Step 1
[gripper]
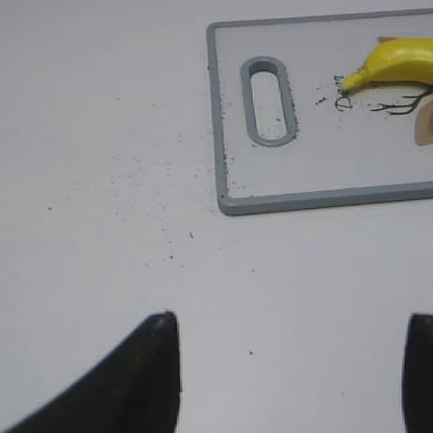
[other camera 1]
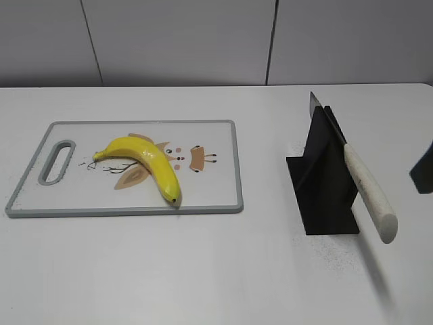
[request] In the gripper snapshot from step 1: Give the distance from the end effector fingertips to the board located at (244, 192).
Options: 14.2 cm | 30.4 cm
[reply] 30.4 cm
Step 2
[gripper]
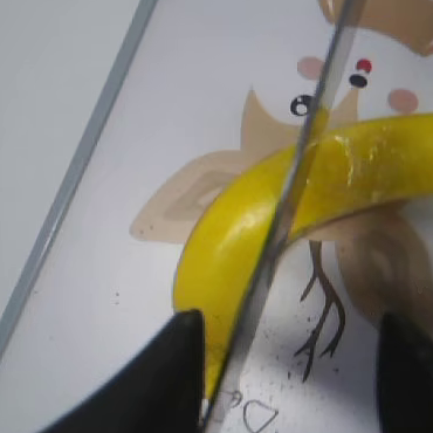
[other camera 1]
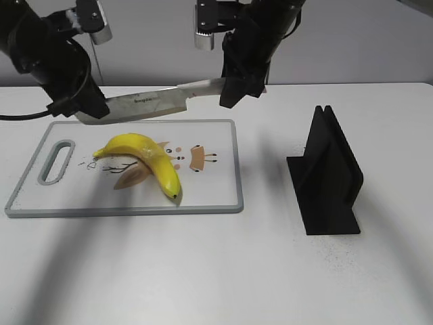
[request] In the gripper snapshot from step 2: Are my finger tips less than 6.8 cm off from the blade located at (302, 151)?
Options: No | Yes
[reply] No
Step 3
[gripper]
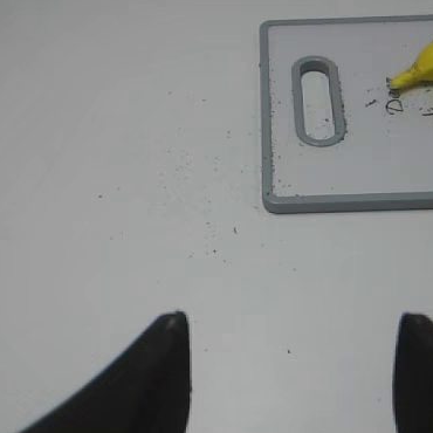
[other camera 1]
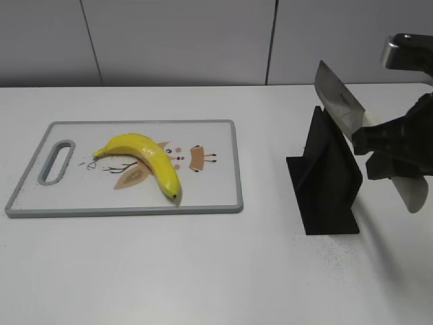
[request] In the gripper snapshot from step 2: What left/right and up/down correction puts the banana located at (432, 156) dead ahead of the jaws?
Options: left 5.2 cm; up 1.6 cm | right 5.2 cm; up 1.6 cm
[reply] right 5.2 cm; up 1.6 cm
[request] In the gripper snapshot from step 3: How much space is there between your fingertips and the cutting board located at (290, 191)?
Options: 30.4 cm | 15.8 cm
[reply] 30.4 cm
